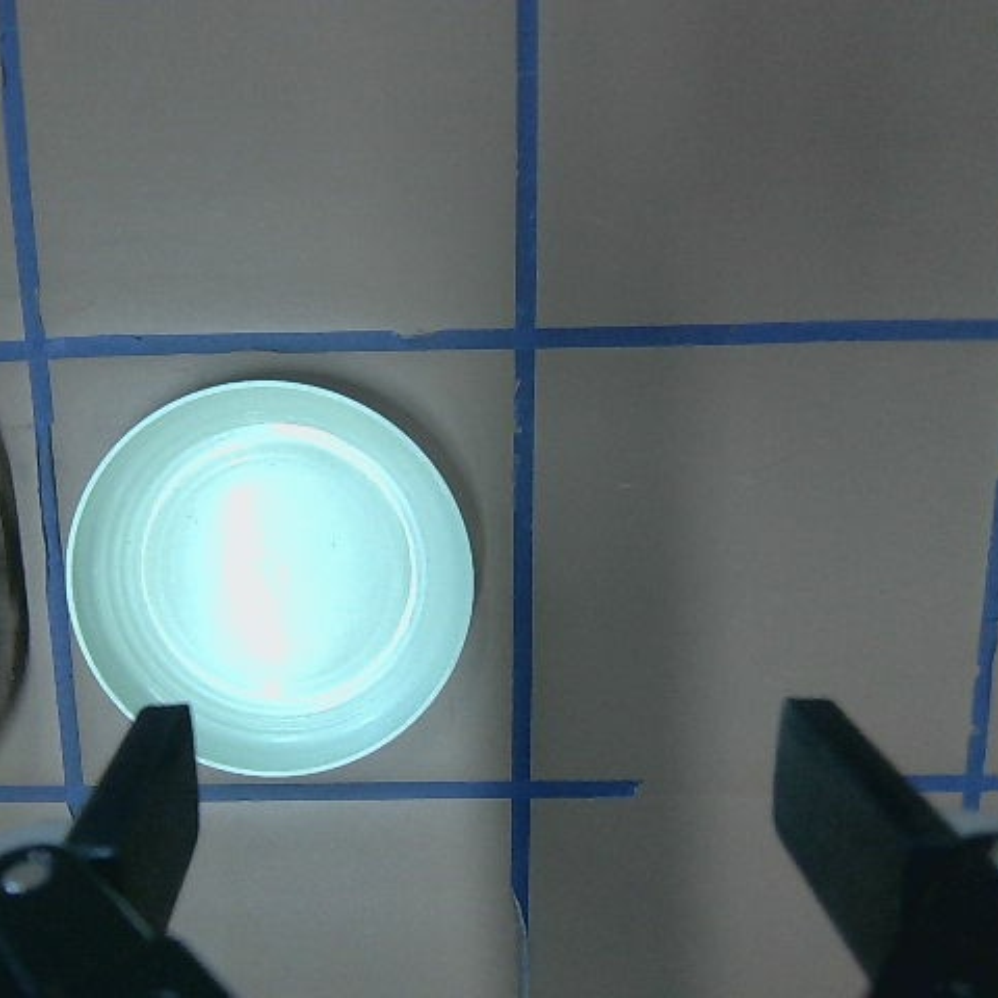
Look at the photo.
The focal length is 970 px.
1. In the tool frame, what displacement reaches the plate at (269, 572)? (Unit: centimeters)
left: 9.1 / down: 6.7 / forward: 31.9
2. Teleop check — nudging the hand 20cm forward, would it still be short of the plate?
Yes.
